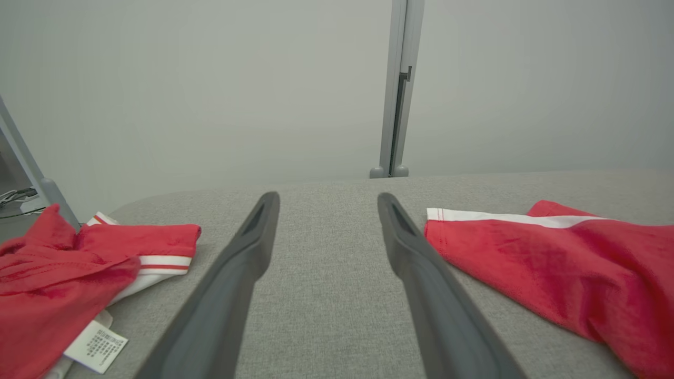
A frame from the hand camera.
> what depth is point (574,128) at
685mm
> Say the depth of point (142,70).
570mm
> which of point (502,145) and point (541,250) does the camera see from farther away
Point (502,145)
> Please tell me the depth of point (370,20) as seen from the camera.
548mm
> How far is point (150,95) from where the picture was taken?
598mm
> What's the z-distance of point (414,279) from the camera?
71mm
